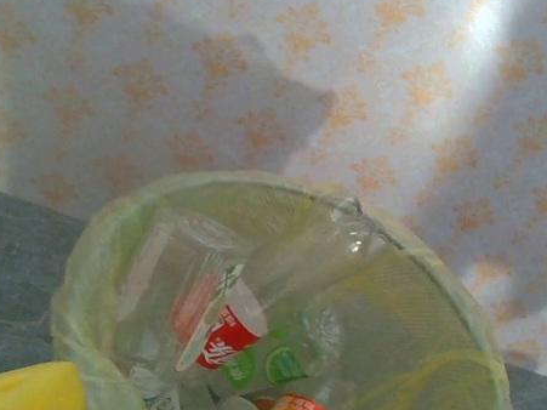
**How far is the bin at pixel [412, 354] to the spot at [165, 200]?**
Estimated: 0.218m.

**In three-dimensional space, how far apart are the spot at [312, 51] and the spot at [66, 56]?**
0.265m or so.

**How far off is the spot at [167, 263] from the spot at [110, 309]?**
My estimate is 0.052m.

**Range to the spot at [66, 56]?**
That's 0.525m.

**how far away is the bin at pixel [412, 354] from the camera in this shot**
About 0.361m.

**what depth is the spot at [312, 51] at**
Roughly 0.490m.

